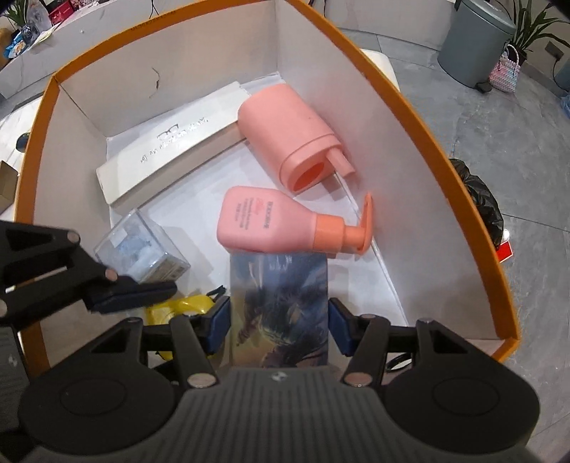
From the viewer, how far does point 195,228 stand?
0.667 ft

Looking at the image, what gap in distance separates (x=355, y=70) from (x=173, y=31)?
0.16 meters

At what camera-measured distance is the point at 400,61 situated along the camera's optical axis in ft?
2.75

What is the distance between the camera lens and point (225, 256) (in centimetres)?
19.5

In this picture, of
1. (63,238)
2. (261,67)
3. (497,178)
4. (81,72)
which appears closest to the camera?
(63,238)

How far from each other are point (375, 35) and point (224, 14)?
1.11m

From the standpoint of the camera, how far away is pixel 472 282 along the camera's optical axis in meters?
0.10

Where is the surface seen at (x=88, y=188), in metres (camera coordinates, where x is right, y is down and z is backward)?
(-0.166, -0.038, -0.180)

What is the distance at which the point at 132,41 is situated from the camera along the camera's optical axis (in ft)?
0.50

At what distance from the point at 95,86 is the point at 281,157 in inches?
7.40

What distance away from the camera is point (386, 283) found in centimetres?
18.6

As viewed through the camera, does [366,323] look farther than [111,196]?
No

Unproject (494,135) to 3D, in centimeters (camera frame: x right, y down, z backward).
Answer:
(78.8, -36.8, -72.7)

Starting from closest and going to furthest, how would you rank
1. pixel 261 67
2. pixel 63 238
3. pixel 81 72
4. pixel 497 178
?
pixel 63 238, pixel 81 72, pixel 261 67, pixel 497 178

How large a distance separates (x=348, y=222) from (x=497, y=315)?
133 millimetres

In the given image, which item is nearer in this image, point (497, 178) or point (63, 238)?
point (63, 238)

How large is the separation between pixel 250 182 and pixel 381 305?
0.459 feet

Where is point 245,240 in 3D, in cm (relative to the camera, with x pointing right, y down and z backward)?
(-2.4, 0.5, -16.1)

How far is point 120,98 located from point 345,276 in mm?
258

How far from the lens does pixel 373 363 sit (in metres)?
0.06

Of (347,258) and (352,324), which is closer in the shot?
(352,324)

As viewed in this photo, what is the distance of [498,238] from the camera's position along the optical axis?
1.126 feet

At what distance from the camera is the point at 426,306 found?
14.3 cm
